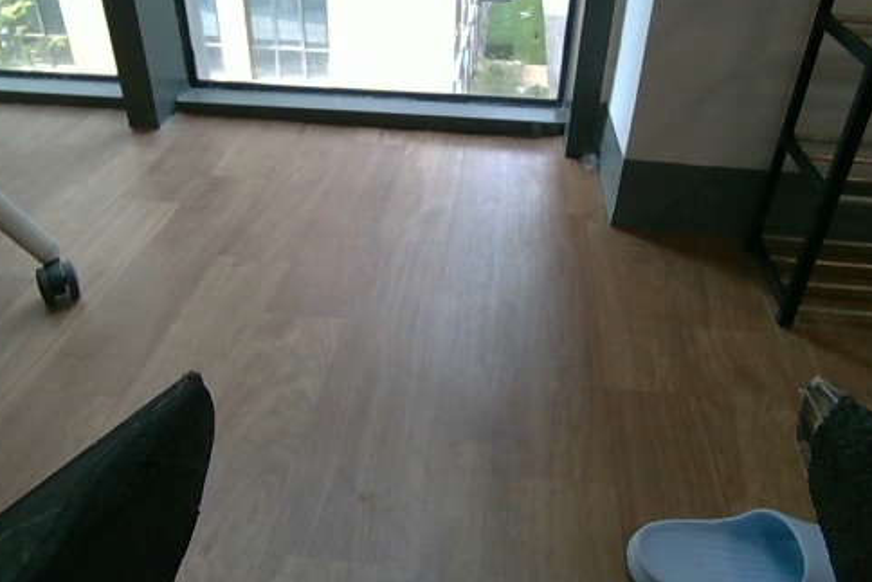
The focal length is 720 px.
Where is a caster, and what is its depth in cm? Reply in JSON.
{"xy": [60, 291], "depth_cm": 91.3}
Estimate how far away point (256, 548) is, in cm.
62.1
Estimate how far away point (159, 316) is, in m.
0.90
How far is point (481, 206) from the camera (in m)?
1.15
